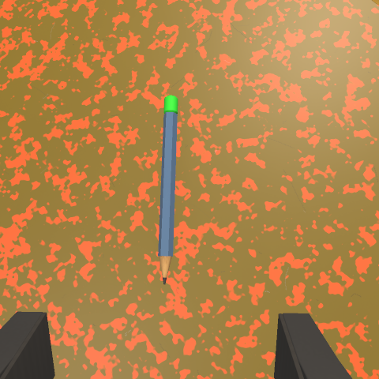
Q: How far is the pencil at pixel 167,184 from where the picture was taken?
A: 21.6 centimeters
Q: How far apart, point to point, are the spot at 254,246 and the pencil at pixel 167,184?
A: 5.9 centimeters
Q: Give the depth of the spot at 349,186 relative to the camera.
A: 21.3 centimeters
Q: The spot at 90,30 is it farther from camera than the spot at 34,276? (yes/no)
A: Yes
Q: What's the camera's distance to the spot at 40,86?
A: 24.7 centimeters
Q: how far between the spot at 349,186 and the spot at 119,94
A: 14.8 centimeters
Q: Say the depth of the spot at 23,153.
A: 23.7 centimeters
